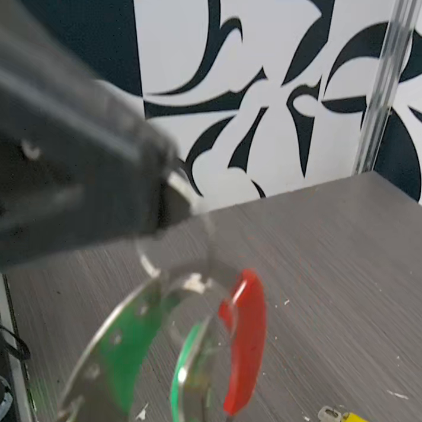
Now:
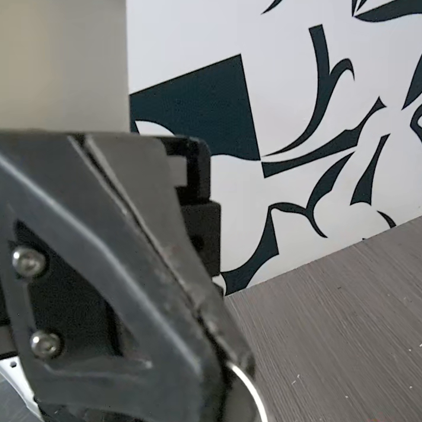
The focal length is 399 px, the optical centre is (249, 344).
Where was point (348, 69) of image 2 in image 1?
[237, 28]
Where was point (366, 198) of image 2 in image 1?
[242, 165]
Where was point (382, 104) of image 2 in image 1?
[264, 75]
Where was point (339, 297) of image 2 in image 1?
[214, 253]
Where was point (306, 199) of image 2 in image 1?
[186, 151]
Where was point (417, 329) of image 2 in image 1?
[283, 289]
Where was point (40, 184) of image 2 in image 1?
moved
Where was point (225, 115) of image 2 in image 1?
[106, 35]
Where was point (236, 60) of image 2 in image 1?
out of view
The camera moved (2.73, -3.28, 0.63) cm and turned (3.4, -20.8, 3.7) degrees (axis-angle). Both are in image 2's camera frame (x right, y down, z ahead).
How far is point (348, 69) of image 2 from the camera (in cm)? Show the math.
In image 1: (237, 28)
Lens distortion: small, but non-square pixels can throw off triangulation
Estimated depth: about 59.1 cm
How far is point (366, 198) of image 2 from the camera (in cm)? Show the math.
In image 1: (242, 165)
Lens distortion: small, but non-square pixels can throw off triangulation
Estimated depth: about 72.3 cm
